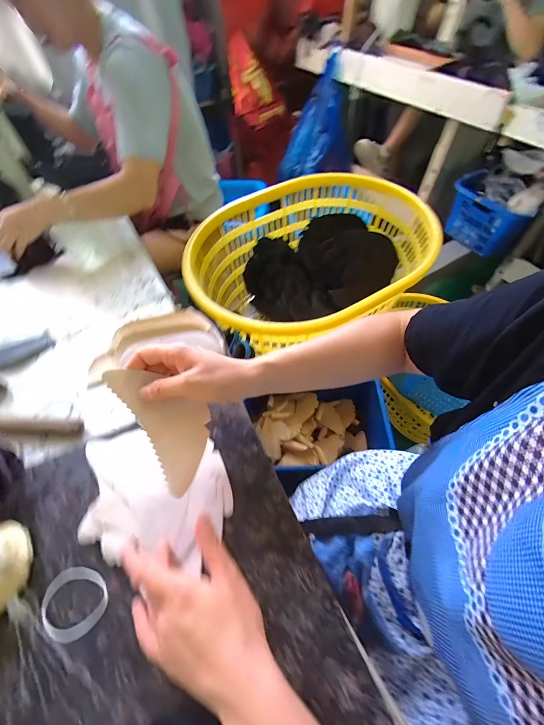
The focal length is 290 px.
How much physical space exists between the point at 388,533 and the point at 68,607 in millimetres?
391

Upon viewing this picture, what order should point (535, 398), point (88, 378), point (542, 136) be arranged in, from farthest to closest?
1. point (542, 136)
2. point (88, 378)
3. point (535, 398)

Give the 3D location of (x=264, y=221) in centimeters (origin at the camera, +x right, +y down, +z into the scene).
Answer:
(-2.1, -41.1, 85.7)

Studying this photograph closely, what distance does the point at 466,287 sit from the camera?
1.439m

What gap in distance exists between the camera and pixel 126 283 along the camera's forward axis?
0.627 metres

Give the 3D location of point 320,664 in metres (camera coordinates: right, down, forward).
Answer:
(0.046, 0.290, 0.281)

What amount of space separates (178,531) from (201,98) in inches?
76.33

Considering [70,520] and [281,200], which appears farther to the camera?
[281,200]

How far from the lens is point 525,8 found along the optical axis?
1.034 metres

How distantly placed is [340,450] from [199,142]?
3.136 feet

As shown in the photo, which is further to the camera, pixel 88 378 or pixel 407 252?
pixel 407 252

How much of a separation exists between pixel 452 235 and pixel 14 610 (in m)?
1.776

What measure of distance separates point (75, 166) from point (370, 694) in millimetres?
1304

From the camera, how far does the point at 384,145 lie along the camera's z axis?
1454 millimetres

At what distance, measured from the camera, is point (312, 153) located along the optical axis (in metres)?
1.623

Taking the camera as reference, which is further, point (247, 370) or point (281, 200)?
point (281, 200)

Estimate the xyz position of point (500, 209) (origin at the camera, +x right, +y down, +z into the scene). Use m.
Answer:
(0.861, -0.579, 1.107)

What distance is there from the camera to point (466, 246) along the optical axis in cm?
136.0

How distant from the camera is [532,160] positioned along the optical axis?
3.686 ft

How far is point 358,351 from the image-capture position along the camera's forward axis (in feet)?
1.173

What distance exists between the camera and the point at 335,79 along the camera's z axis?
1263mm

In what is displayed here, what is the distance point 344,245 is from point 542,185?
85.8 centimetres

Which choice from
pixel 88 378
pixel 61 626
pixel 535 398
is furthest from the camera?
pixel 88 378
